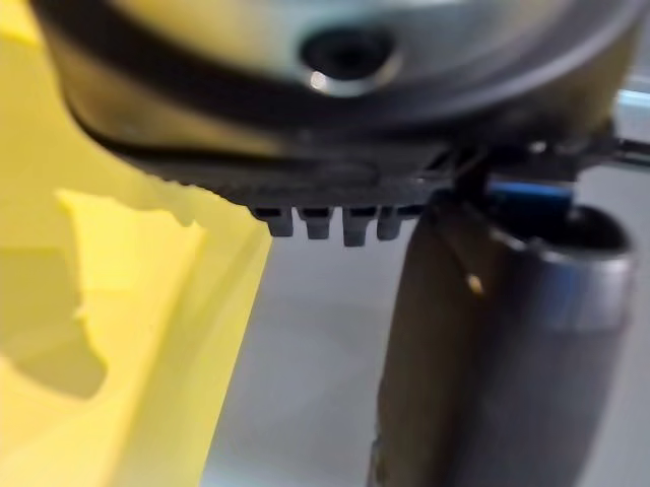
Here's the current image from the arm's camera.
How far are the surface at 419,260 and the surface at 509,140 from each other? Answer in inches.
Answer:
1 inch
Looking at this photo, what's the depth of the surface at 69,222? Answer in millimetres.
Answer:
135 millimetres
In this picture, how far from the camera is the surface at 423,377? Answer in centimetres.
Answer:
6 centimetres
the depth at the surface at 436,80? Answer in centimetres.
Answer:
5 centimetres
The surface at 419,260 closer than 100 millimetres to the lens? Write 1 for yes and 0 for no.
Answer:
1
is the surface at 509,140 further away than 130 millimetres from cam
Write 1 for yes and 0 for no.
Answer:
0
